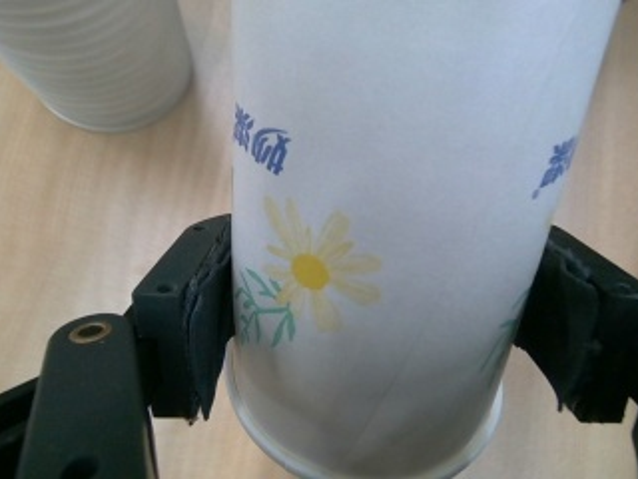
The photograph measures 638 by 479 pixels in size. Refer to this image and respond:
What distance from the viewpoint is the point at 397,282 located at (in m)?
0.065

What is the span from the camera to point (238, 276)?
82mm

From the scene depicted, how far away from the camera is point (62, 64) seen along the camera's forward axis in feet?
0.491

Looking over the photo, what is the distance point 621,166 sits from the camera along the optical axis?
0.223 metres

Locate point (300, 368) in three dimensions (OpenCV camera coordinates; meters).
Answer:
(-0.003, 0.023, 0.077)

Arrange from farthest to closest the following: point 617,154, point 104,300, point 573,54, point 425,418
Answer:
point 617,154
point 104,300
point 425,418
point 573,54

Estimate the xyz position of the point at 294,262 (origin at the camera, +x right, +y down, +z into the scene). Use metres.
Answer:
(-0.004, 0.004, 0.069)

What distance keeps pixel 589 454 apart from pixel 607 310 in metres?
0.168

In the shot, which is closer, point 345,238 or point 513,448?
point 345,238

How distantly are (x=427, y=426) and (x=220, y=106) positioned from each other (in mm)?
173

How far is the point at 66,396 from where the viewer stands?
5.6 centimetres

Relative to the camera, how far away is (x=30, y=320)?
0.586 ft

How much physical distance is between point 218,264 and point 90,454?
4.0 cm

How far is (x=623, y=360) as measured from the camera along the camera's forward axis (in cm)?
7.0

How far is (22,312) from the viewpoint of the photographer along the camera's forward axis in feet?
0.587

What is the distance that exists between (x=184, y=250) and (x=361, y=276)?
3.8 cm

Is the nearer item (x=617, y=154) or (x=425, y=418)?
(x=425, y=418)

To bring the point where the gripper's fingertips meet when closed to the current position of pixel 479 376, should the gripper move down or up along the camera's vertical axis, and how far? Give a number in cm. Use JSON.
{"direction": "down", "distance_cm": 1.7}

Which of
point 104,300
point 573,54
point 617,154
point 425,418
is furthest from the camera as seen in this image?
point 617,154

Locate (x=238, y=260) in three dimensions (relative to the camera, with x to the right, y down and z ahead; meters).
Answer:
(-0.015, 0.004, 0.081)

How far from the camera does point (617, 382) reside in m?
0.072

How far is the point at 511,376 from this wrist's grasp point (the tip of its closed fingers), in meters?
0.124

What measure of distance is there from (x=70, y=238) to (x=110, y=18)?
9.4cm

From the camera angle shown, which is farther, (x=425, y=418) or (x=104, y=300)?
(x=104, y=300)

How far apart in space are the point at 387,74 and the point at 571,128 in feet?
0.096

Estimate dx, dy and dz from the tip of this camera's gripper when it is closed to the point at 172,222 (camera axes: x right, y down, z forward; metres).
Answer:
(-0.076, -0.015, 0.079)

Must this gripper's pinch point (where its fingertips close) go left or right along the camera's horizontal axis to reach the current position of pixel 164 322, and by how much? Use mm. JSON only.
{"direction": "left", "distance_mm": 36}
